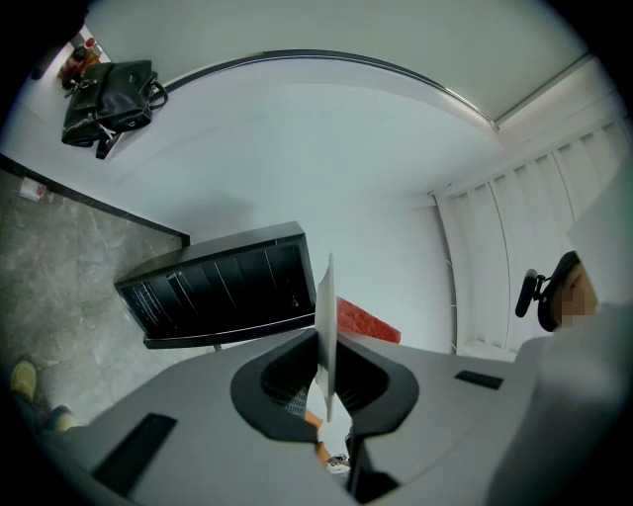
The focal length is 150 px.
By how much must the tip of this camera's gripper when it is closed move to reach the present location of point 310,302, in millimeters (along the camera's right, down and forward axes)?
(-47, 169, 540)

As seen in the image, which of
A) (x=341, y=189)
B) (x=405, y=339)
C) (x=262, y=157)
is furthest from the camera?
(x=405, y=339)

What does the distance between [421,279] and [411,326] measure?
1.781 ft

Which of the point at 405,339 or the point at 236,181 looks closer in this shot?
the point at 236,181

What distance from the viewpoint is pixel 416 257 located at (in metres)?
1.48

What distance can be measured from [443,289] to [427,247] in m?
0.58

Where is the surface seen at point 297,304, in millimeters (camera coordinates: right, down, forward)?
(-102, 244, 681)

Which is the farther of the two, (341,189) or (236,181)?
(341,189)

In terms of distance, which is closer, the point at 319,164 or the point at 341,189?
the point at 319,164

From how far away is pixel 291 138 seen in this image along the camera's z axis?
522mm

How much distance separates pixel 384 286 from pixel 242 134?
154.7 cm

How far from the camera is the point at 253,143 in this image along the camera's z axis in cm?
49.3

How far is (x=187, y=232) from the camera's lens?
3.460 feet

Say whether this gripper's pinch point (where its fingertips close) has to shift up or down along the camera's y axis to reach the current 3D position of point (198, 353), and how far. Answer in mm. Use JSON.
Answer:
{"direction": "down", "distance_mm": 826}

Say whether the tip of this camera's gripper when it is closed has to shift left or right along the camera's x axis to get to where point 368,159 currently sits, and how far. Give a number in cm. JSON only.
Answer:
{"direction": "right", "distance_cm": 28.2}

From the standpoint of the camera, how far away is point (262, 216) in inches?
47.98

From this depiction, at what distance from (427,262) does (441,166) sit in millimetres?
1036

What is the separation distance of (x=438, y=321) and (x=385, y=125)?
2.08m

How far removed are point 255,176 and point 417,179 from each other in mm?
1296

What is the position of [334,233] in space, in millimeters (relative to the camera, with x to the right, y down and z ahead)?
(147, -182, 1351)

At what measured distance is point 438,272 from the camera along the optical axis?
4.945ft

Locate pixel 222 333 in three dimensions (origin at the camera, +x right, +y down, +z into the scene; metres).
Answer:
(-0.461, 0.383, 0.590)

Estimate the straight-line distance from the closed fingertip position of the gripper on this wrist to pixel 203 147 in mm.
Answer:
708

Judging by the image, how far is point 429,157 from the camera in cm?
77.9

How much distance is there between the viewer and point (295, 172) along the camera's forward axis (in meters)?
0.76

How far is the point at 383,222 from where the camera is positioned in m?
1.43

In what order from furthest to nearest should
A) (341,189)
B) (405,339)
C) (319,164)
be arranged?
(405,339), (341,189), (319,164)
